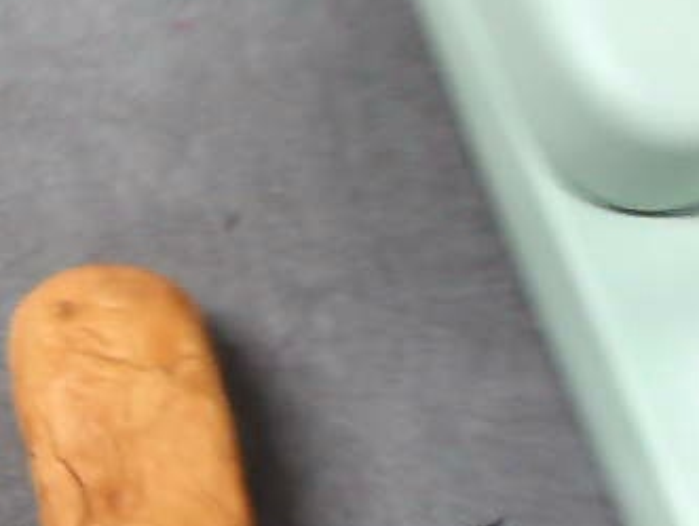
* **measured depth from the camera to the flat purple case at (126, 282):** Flat purple case not visible
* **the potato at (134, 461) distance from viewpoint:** 0.196 m
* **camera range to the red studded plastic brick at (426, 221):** Not in view
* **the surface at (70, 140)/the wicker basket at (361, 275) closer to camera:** Not in frame
